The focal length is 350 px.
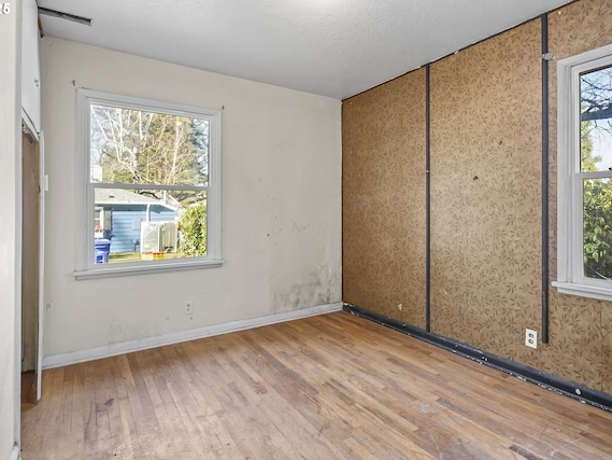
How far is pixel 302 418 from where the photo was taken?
219cm

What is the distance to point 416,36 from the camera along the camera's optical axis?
2.88 m

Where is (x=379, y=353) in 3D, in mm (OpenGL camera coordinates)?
(665, -1125, -3175)

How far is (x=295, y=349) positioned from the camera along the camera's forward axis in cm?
329

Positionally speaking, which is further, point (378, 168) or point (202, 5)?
point (378, 168)

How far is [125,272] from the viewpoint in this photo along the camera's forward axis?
3209 millimetres

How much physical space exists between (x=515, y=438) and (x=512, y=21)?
9.40ft

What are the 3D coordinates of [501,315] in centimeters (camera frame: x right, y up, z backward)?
(160, -70, -286)

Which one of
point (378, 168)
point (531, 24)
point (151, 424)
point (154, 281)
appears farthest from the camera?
point (378, 168)

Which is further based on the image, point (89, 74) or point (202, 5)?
point (89, 74)

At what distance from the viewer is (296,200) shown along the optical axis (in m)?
4.24

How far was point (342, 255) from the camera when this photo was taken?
15.2ft

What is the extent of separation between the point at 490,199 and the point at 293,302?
95.3 inches

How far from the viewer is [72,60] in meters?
2.97

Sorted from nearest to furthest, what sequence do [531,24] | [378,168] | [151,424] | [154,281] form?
[151,424]
[531,24]
[154,281]
[378,168]

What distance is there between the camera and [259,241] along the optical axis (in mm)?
3984

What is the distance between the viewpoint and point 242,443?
1.95 meters

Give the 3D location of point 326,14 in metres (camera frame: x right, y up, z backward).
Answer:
(0.15, 1.58, -2.56)

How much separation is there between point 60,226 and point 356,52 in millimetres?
2992

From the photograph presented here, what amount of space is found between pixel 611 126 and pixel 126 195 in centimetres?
384

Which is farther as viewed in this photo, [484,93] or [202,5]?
[484,93]

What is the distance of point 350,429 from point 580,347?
1.71m

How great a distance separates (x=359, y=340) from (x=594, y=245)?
2.07 m
